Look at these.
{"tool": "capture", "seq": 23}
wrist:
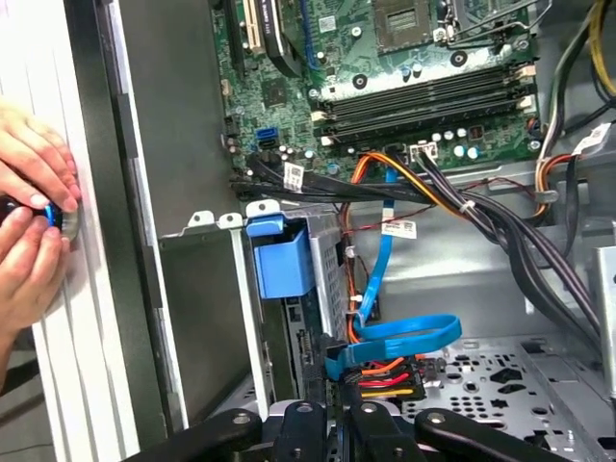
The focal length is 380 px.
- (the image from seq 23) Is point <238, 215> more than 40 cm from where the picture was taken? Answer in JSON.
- {"estimate": false}
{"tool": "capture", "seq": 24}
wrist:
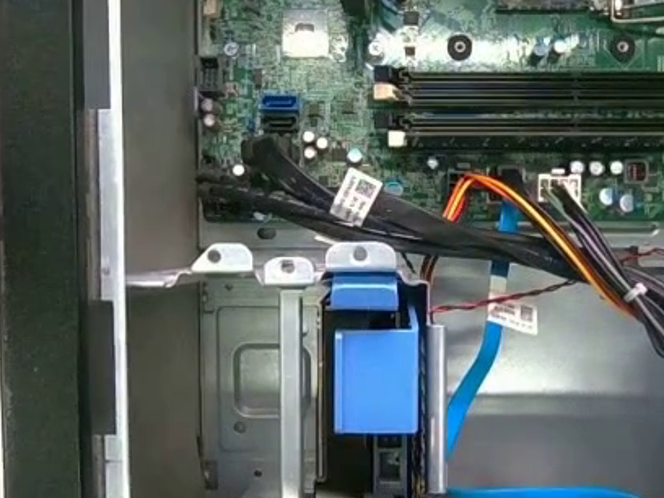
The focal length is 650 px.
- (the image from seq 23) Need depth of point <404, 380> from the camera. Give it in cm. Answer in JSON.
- {"estimate_cm": 18.2}
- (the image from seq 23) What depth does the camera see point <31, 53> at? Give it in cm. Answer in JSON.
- {"estimate_cm": 41.1}
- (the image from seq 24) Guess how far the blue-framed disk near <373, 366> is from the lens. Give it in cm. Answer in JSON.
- {"estimate_cm": 16.0}
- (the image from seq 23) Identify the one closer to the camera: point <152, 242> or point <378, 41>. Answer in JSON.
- {"estimate": "point <152, 242>"}
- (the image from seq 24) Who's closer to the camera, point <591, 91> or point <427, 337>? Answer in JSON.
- {"estimate": "point <427, 337>"}
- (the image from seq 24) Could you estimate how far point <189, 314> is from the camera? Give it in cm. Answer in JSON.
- {"estimate_cm": 29.9}
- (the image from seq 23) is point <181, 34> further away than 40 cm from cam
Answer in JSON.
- {"estimate": false}
